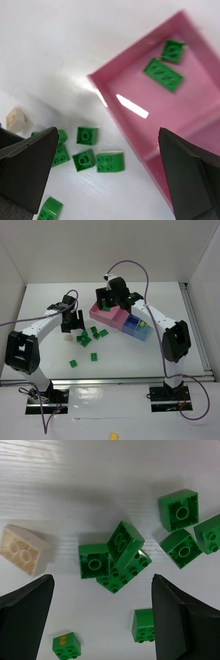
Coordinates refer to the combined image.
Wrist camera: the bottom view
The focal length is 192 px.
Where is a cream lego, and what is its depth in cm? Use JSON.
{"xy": [23, 550], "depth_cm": 18.2}
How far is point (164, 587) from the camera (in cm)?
11.2
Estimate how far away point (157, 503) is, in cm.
20.0
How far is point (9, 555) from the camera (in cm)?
19.0
